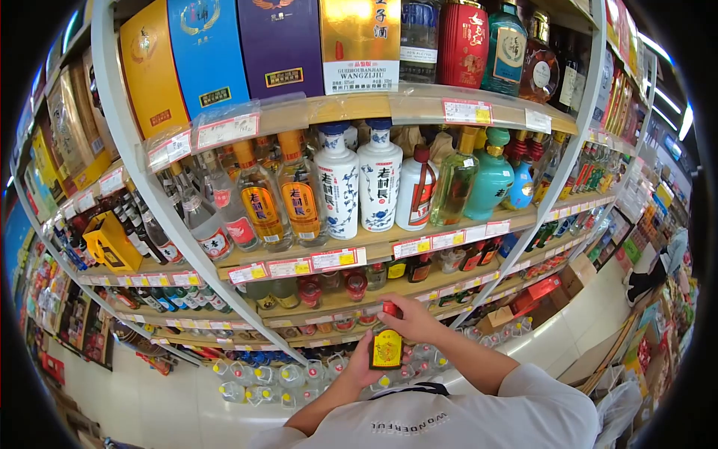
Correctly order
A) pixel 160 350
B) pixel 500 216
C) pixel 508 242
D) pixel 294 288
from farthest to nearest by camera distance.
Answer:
pixel 160 350 > pixel 508 242 > pixel 294 288 > pixel 500 216

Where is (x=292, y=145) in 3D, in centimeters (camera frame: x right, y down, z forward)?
(-9.8, -12.1, 32.4)

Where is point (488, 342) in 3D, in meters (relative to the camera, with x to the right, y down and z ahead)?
(0.876, 0.778, 1.213)

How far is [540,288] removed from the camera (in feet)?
3.698

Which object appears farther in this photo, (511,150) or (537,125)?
(511,150)

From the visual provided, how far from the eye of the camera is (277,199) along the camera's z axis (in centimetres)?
40.6

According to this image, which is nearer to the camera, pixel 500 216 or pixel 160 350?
pixel 500 216

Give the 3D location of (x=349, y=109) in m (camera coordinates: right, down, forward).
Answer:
(-0.010, -0.146, 0.262)

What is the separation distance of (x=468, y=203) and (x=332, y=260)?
0.340 meters

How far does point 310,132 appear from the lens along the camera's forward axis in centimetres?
42.5

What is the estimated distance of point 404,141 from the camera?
1.535 feet

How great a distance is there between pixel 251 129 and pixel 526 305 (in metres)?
1.837

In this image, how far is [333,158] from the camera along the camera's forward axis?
1.177 feet

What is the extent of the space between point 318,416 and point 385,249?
405 mm

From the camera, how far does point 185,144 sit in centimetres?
23.1

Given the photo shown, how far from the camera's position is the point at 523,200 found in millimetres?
488

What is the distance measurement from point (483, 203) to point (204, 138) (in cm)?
55.3

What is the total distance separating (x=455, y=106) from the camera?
274 mm

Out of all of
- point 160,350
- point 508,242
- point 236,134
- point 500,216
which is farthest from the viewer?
point 160,350

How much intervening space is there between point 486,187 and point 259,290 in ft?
2.198

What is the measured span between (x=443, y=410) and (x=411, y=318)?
19.2 cm

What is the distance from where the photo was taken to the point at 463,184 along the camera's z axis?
1.392 feet
